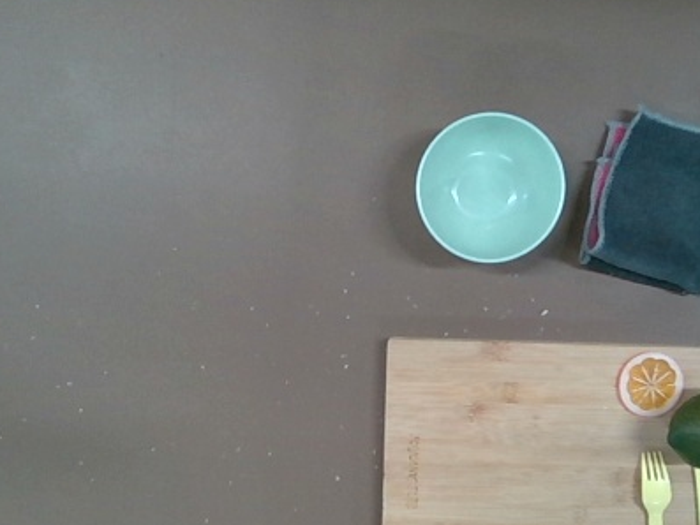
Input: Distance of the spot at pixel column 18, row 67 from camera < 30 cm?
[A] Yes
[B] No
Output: [B] No
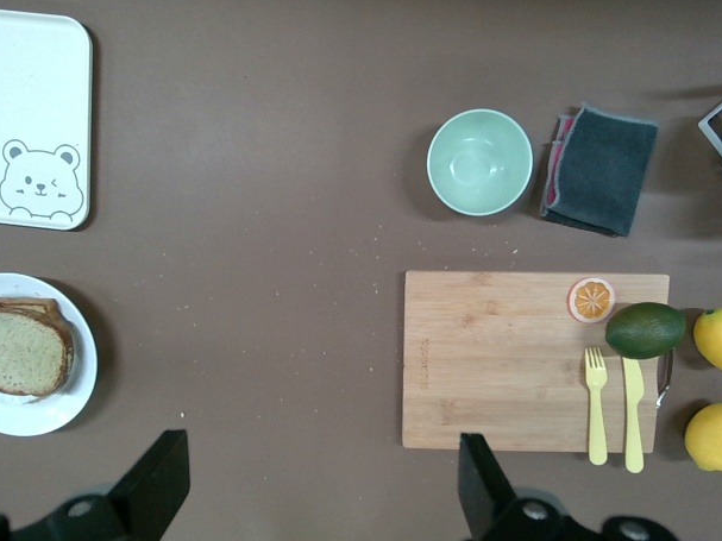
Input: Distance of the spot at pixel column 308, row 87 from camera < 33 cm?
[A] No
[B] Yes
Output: [A] No
